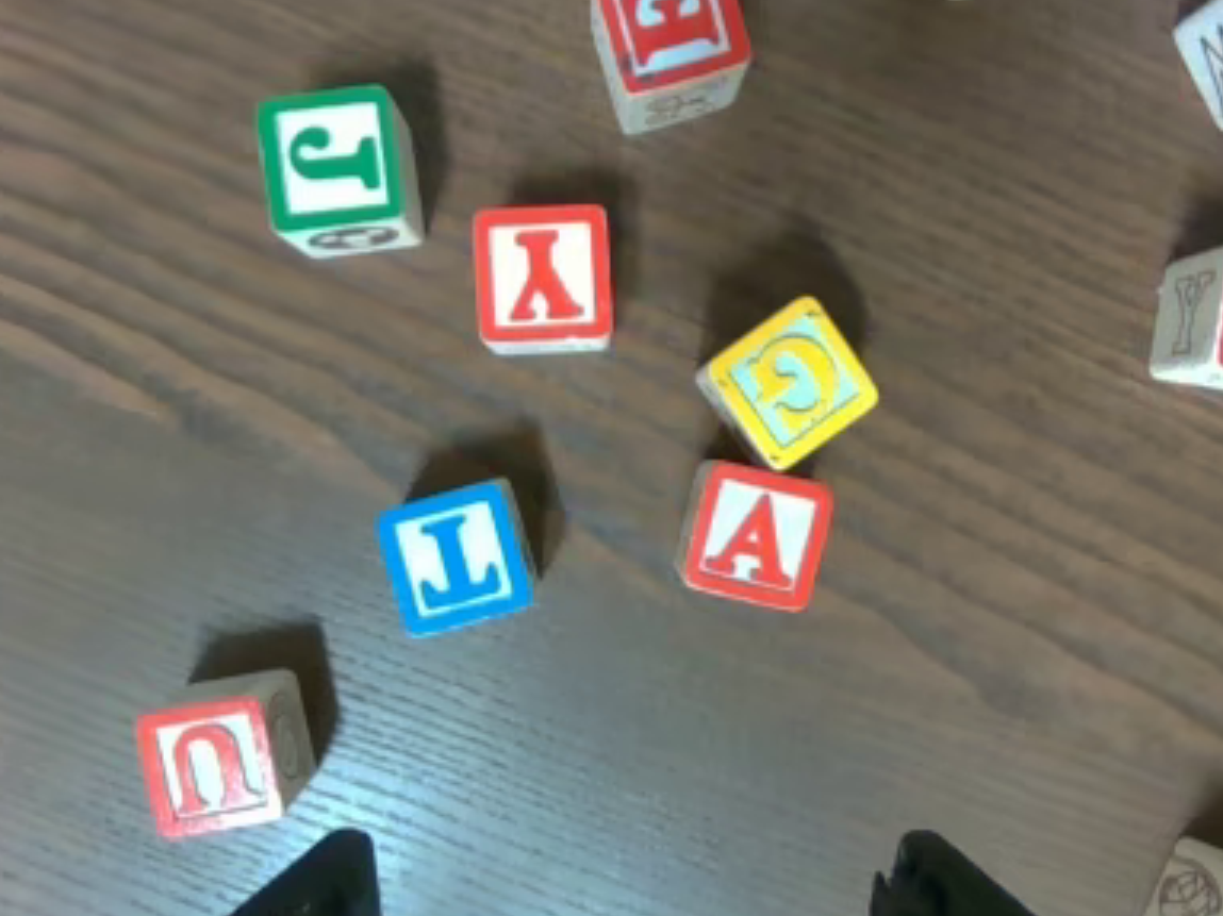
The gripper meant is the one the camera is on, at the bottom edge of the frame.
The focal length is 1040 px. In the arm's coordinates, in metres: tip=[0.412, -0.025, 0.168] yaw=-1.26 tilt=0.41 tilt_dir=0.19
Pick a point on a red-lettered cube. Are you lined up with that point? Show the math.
Red-lettered cube: pixel (541, 247)
Going straight down, the gripper lands at: (583, 619)
Gap right in the picture ≈ -0.011 m
Gap up in the picture ≈ 0.089 m
Picture right, in the arm's axes = (cos(yaw), sin(yaw)) = (cos(-1.26), sin(-1.26)) = (0.306, -0.952)
Picture up, in the arm's axes = (-sin(yaw), cos(yaw)) = (0.952, 0.306)
Move = gap right × picture right + gap up × picture up = -0.011 × (0.306, -0.952) + 0.089 × (0.952, 0.306) = (0.081, 0.038) m
Target = tip + move = (0.412, -0.025) + (0.081, 0.038) = (0.493, 0.013) m
Length of the move = √(0.081² + 0.038²) = 0.089 m
Lined up (within 0.02 m)? 0.089 ≥ 0.02, so no
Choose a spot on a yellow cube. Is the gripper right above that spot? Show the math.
Yellow cube: pixel (783, 381)
Going straight down, the gripper lands at: (583, 619)
Gap right in the picture ≈ 0.045 m
Gap up in the picture ≈ 0.060 m
Picture right, in the arm's axes = (cos(yaw), sin(yaw)) = (cos(-1.26), sin(-1.26)) = (0.306, -0.952)
Picture up, in the arm's axes = (-sin(yaw), cos(yaw)) = (0.952, 0.306)
Move = gap right × picture right + gap up × picture up = 0.045 × (0.306, -0.952) + 0.060 × (0.952, 0.306) = (0.071, -0.024) m
Target = tip + move = (0.412, -0.025) + (0.071, -0.024) = (0.483, -0.049) m
Length of the move = √(0.071² + (-0.024)²) = 0.075 m
Lined up (within 0.02 m)? 0.075 ≥ 0.02, so no
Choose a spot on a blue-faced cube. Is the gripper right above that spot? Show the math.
Blue-faced cube: pixel (458, 553)
Going straight down, the gripper lands at: (583, 619)
Gap right in the picture ≈ -0.030 m
Gap up in the picture ≈ 0.019 m
Picture right, in the arm's axes = (cos(yaw), sin(yaw)) = (cos(-1.26), sin(-1.26)) = (0.306, -0.952)
Picture up, in the arm's axes = (-sin(yaw), cos(yaw)) = (0.952, 0.306)
Move = gap right × picture right + gap up × picture up = -0.030 × (0.306, -0.952) + 0.019 × (0.952, 0.306) = (0.009, 0.034) m
Target = tip + move = (0.412, -0.025) + (0.009, 0.034) = (0.421, 0.009) m
Length of the move = √(0.009² + 0.034²) = 0.035 m
Lined up (within 0.02 m)? 0.035 ≥ 0.02, so no
